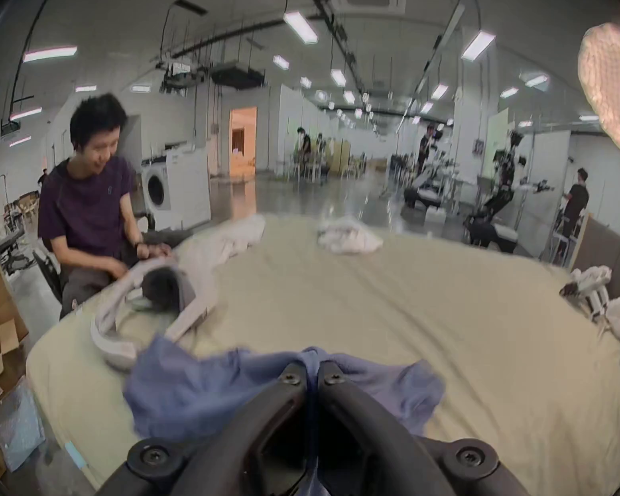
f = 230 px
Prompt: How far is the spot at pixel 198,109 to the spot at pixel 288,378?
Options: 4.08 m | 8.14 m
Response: 8.14 m

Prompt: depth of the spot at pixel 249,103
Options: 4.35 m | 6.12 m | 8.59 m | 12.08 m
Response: 6.12 m

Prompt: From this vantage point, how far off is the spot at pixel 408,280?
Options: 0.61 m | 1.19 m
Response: 0.61 m

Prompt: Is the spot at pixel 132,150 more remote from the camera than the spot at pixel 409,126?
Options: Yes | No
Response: No

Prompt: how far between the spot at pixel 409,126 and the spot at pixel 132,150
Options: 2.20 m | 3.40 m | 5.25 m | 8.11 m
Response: 8.11 m

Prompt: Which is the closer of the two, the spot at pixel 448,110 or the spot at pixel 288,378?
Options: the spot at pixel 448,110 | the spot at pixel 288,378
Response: the spot at pixel 288,378

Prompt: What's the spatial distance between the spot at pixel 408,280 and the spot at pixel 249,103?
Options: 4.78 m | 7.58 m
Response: 7.58 m

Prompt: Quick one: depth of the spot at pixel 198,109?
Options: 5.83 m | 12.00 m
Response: 5.83 m

